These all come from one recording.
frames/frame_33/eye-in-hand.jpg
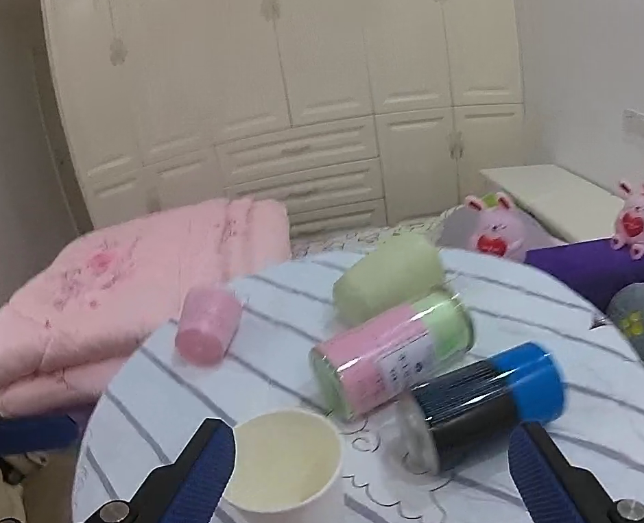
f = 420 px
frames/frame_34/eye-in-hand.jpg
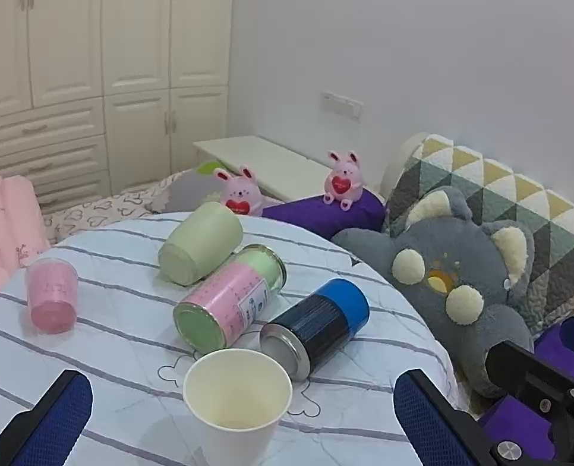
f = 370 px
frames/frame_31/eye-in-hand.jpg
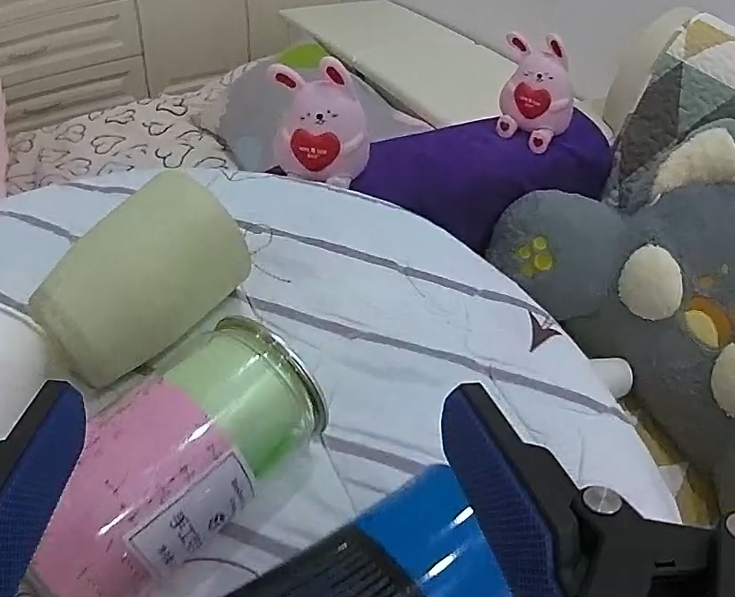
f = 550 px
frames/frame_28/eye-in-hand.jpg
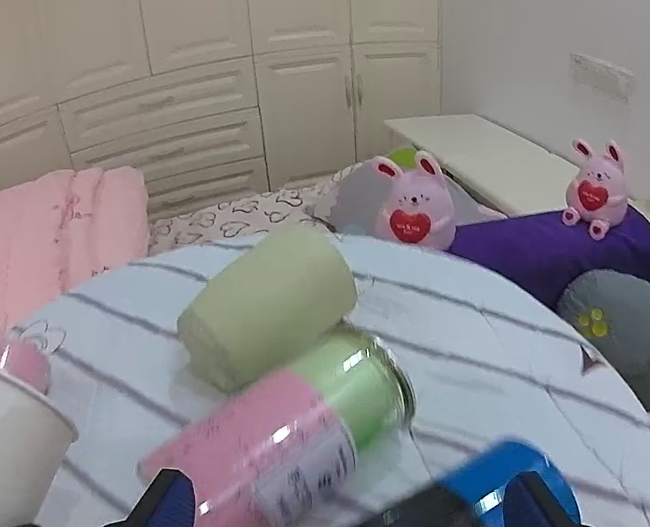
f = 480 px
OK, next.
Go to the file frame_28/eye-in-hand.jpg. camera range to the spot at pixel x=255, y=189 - 2.05 m.
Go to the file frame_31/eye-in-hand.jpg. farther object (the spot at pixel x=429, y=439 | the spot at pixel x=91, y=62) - The spot at pixel x=91, y=62.
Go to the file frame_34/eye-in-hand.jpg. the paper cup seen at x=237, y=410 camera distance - 0.27 m.
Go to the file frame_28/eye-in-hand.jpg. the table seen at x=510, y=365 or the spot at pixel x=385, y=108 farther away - The spot at pixel x=385, y=108.
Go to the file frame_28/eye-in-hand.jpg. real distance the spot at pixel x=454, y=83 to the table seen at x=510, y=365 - 1.84 m.
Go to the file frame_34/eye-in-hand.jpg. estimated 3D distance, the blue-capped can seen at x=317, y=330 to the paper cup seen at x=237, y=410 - 0.10 m.
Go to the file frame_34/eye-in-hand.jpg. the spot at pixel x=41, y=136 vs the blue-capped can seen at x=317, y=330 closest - The blue-capped can seen at x=317, y=330.
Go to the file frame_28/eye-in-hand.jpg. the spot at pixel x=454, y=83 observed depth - 1.89 m.
